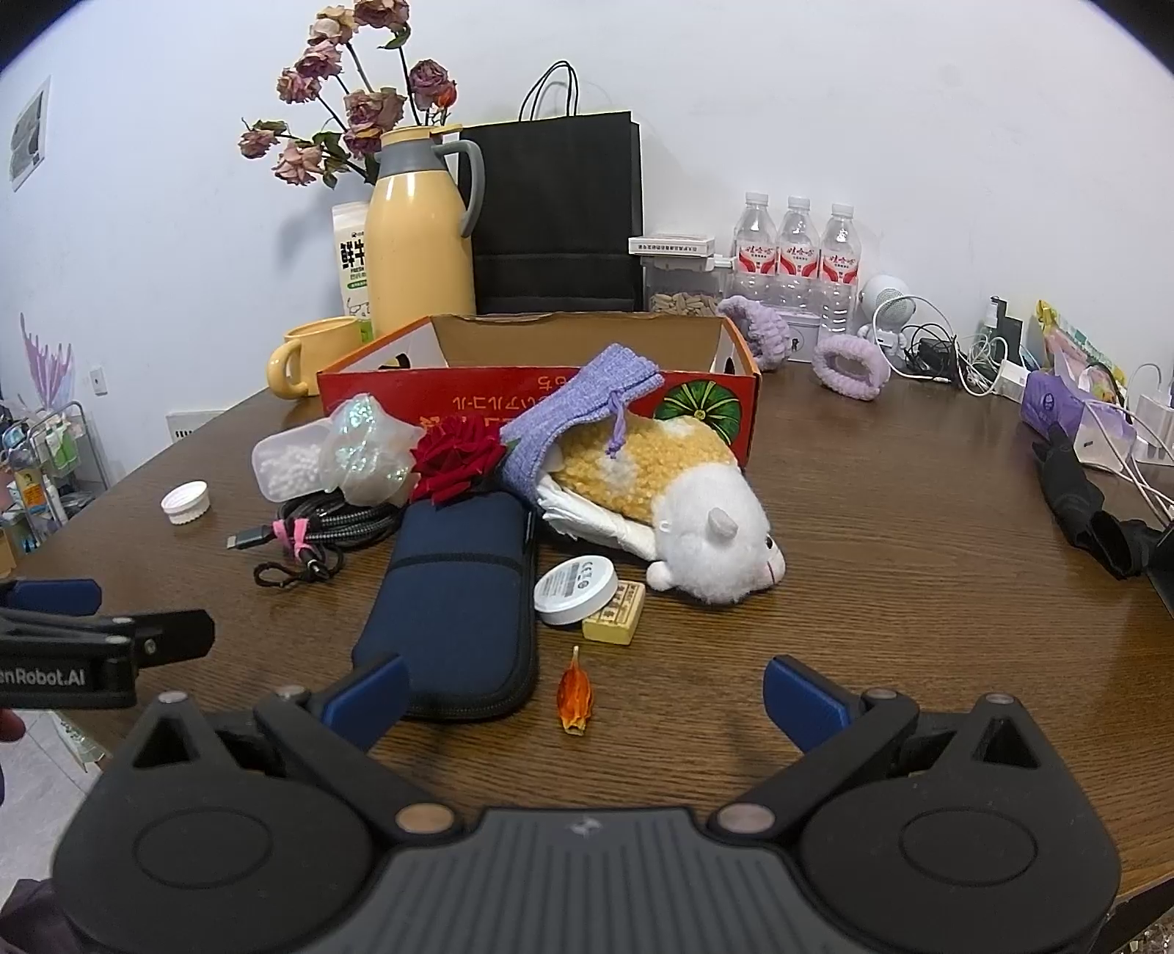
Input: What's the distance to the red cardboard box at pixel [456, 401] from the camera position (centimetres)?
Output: About 36.9 centimeters.
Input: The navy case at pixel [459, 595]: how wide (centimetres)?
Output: Maybe 6.9 centimeters.
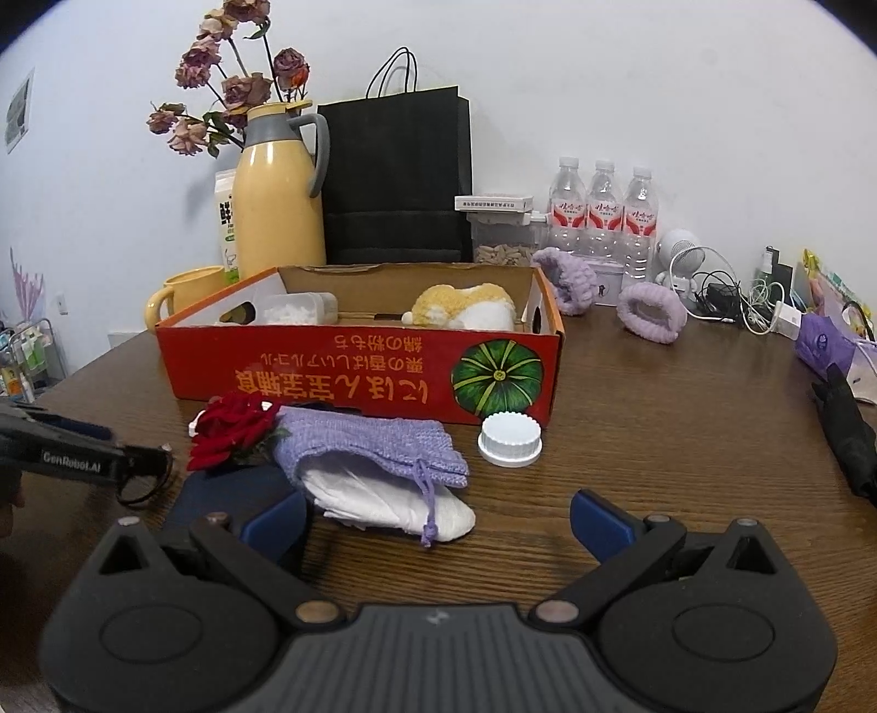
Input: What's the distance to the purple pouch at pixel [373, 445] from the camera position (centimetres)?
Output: About 18.3 centimeters.
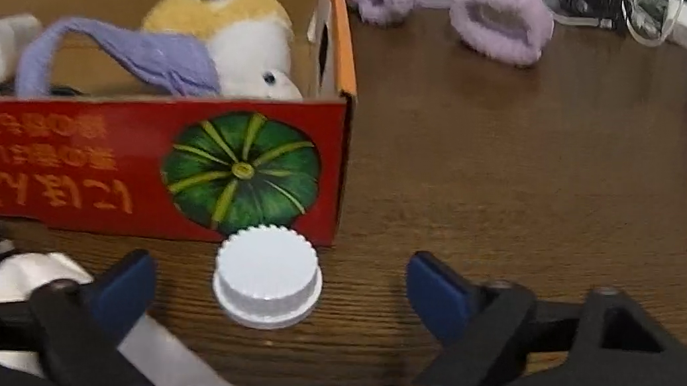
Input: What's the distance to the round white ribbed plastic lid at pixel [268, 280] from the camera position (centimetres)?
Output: About 16.7 centimeters.
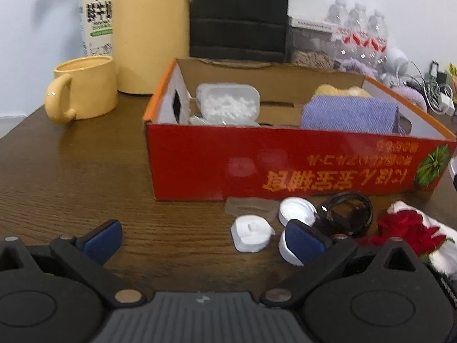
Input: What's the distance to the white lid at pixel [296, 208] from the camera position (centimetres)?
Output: About 18.7 centimeters.
